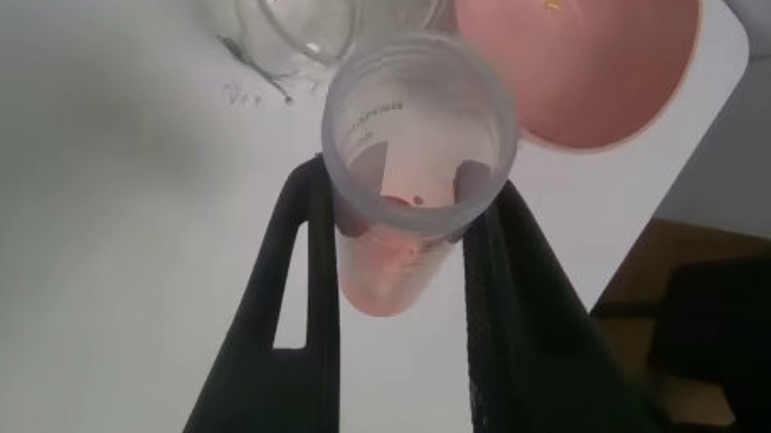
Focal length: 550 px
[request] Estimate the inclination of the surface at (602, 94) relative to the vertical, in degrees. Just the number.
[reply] 22
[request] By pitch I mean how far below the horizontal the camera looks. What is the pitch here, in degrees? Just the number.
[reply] 67
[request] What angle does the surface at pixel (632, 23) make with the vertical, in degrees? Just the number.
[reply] 27
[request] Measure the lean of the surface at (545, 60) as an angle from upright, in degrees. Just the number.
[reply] 71
